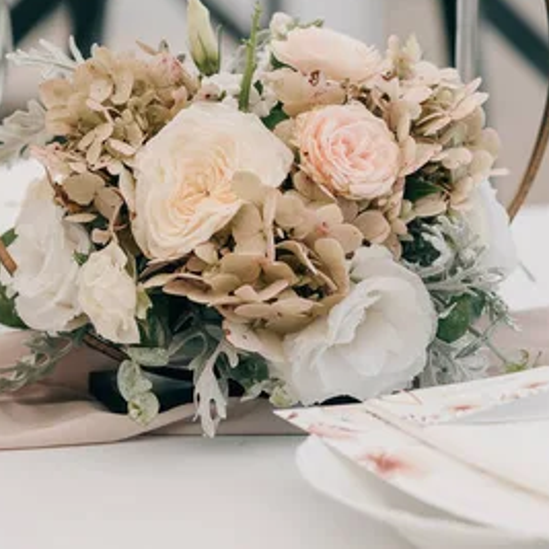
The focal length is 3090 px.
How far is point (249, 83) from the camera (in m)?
1.54
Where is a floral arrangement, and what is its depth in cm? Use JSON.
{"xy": [255, 218], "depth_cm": 147.9}
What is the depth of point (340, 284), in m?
1.48
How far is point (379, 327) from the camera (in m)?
1.50
